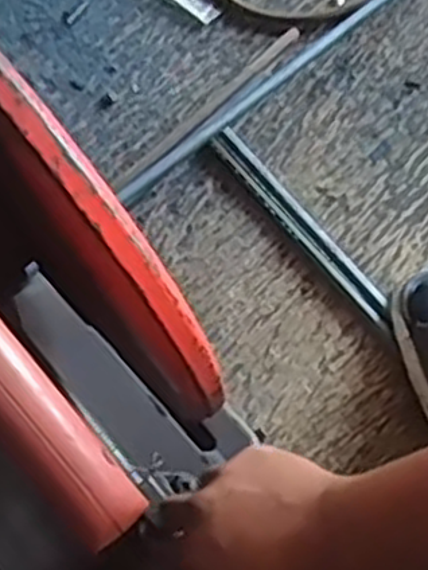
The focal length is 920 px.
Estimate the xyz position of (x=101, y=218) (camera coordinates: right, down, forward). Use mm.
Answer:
(-51, -30, 417)

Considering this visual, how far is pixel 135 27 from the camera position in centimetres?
90.4

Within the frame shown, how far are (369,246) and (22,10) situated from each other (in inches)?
16.74

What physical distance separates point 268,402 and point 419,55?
370mm

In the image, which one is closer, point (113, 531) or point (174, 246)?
point (113, 531)

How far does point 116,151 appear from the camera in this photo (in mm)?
853

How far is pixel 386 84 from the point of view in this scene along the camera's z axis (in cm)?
87.0

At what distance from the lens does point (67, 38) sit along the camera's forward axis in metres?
0.903

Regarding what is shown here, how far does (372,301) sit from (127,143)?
10.65 inches

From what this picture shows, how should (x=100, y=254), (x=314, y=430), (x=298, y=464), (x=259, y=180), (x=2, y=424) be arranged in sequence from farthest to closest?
(x=259, y=180), (x=314, y=430), (x=298, y=464), (x=100, y=254), (x=2, y=424)

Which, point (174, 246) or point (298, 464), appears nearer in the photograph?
point (298, 464)

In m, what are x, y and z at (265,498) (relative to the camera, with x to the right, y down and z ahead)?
(0.028, 0.117, 0.512)

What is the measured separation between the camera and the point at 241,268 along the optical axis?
0.804m

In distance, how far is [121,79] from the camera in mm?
881

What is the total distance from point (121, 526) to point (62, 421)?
5.1 cm

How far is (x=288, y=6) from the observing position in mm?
904

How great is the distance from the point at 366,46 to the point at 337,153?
0.120 m

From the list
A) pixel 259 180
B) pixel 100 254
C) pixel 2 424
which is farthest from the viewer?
pixel 259 180

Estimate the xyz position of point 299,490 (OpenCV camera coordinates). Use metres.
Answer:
(0.047, 0.113, 0.512)

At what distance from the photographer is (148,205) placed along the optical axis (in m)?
0.822

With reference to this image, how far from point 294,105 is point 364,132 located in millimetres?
70

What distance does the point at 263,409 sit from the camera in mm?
755
